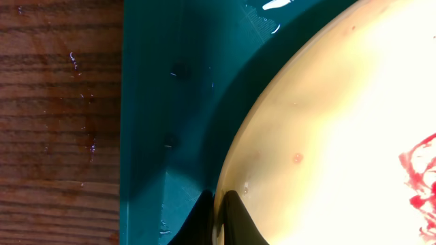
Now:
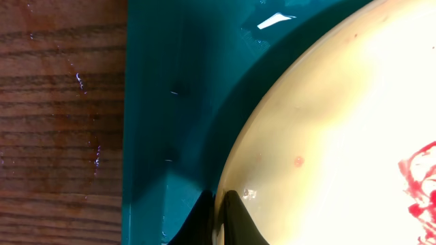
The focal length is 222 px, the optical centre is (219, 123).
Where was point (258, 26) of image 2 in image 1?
[263, 6]
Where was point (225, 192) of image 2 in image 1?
on the gripper
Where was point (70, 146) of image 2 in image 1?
[64, 131]
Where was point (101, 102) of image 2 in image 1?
[96, 84]
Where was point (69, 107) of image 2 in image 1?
[63, 89]
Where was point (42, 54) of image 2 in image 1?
[32, 30]
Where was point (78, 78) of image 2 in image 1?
[72, 58]
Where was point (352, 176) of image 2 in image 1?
[357, 164]
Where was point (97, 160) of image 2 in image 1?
[93, 146]
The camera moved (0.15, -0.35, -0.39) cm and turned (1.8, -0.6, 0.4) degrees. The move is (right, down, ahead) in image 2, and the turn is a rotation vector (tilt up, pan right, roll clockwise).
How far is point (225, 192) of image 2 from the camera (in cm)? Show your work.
Same point in image 1: it moves with the camera, so can't triangulate
Depth by eye ≈ 9.2 cm
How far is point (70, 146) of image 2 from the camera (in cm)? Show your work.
Same point in image 1: (64, 131)
Lens distortion: small
Corrected for the turn = (64, 131) rotated by (-1.8, 0.6, -0.4) degrees = (67, 139)
Disparity in y = 139 - 146 = -7 px, too small to triangulate
Depth by eye ≈ 9.4 cm
